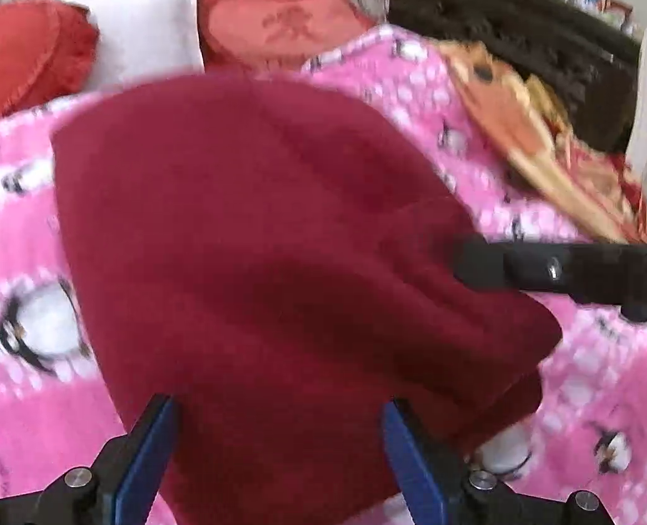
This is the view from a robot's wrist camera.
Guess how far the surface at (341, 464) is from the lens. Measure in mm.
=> 121 millimeters
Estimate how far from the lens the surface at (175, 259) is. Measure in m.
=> 0.132 meters
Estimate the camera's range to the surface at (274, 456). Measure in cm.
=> 11.5 centimeters
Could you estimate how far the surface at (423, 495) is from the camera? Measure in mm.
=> 75 millimeters
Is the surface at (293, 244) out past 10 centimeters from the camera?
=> Yes
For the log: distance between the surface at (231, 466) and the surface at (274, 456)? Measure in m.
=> 0.015 meters
